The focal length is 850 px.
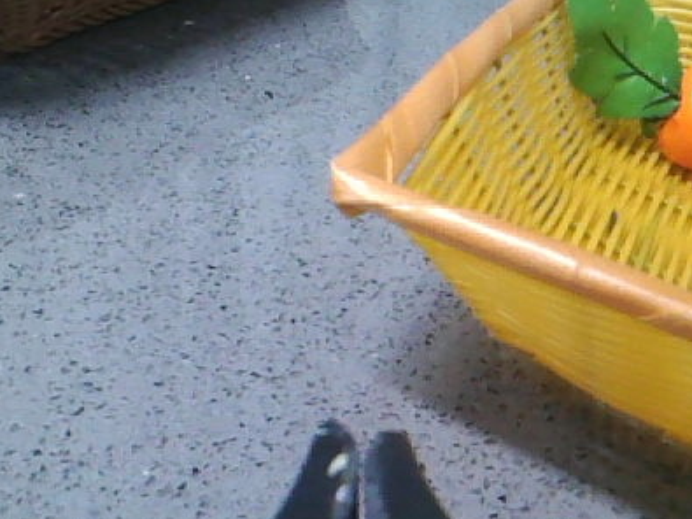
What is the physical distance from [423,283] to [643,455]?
0.09 m

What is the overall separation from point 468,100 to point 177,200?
0.11 meters

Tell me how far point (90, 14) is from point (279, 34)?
0.297 feet

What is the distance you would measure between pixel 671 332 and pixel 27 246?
0.19m

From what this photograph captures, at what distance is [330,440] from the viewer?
0.359 ft

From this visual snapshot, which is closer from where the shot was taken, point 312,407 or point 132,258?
point 312,407

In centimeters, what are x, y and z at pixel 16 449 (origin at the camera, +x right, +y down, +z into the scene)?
(-7.8, 4.5, 20.7)

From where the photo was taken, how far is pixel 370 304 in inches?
10.45

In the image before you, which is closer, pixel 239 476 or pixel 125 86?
pixel 239 476

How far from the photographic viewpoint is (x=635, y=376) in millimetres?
202

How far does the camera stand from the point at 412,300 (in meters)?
0.27

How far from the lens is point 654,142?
13.87 inches

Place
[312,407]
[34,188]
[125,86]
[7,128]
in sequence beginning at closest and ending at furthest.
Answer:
[312,407], [34,188], [7,128], [125,86]

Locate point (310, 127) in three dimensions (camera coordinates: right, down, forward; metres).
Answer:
(-0.014, -0.055, 0.354)

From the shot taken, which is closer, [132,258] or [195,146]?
[132,258]

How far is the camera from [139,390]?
22.6cm

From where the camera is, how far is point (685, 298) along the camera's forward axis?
0.560 feet

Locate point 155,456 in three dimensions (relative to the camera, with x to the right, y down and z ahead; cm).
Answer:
(-4.6, 4.8, 20.9)

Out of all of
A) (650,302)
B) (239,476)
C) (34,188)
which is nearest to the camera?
(650,302)

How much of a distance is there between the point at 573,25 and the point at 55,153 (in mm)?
196

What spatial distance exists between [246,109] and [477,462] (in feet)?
0.64

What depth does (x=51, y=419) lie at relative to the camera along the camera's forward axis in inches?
8.45

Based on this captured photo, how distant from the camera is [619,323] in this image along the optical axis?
0.613 feet
